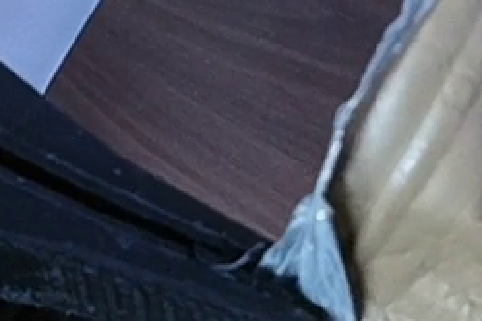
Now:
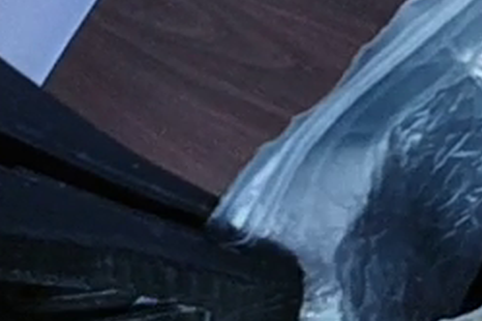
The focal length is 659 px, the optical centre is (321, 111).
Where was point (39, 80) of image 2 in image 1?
[63, 52]
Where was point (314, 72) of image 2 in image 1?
[355, 21]
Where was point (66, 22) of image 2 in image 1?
out of view
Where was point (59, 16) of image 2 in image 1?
out of view
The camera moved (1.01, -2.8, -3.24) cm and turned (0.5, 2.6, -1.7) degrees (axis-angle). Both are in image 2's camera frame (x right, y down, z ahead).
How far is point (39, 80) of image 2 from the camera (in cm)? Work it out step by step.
Match in image 1: (63, 52)
Lens distortion: too large to triangulate
Depth by eye ≈ 62.5 cm
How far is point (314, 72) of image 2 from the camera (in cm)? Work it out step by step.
Match in image 1: (355, 21)
Lens distortion: small
Without the rotation = (355, 21) rotated by (-0.5, -2.6, 1.7) degrees = (328, 28)
Shift in y = 28 − 72 = -44 px
Pixels from centre = 28 − 111 = -83 px
Depth = (focal length × move down − pixels from centre × move ahead) / shift = (659 × (-2.8) − (-83) × (-3.24)) / (-44) = (-1845.2 − 268.92) / (-44) = -2114.12 / (-44) = 48.0 cm
